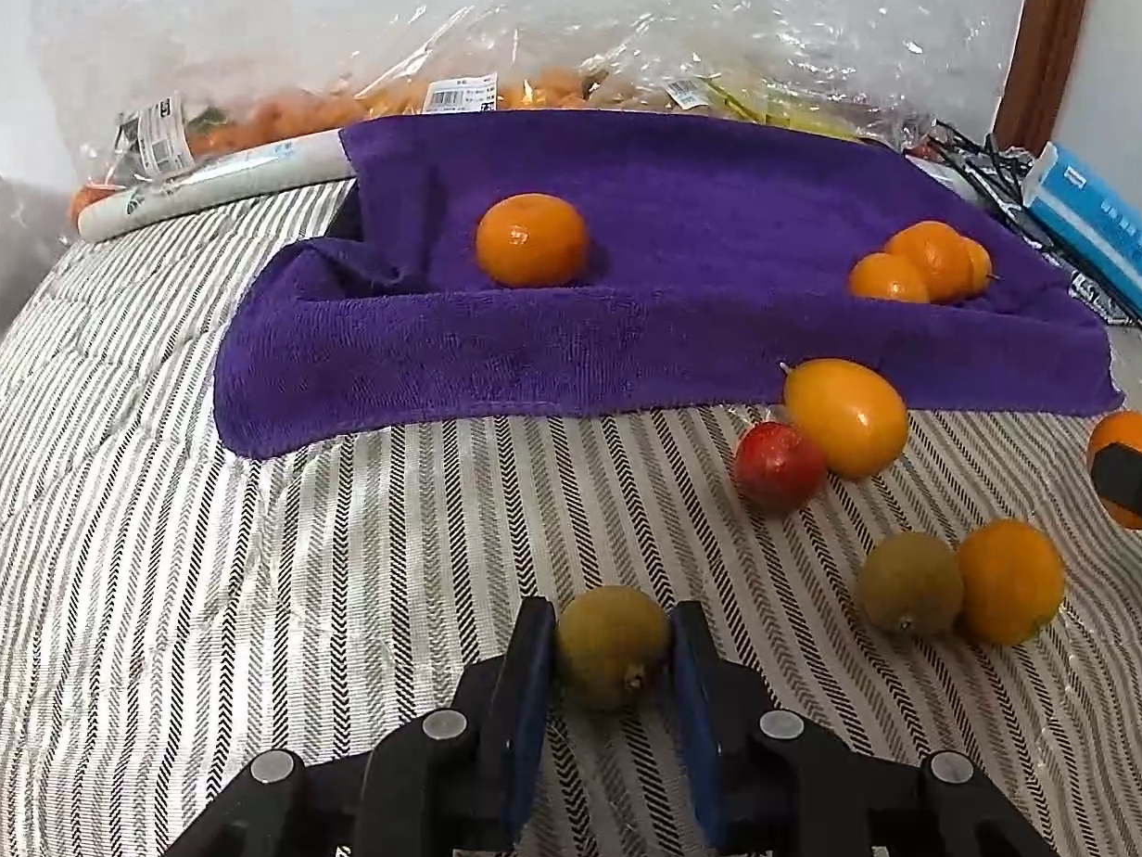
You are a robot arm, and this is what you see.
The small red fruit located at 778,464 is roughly 2.5 centimeters across.
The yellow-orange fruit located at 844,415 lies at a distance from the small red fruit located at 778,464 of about 2.8 centimeters.
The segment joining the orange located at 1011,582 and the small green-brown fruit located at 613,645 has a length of 10.1 centimeters.
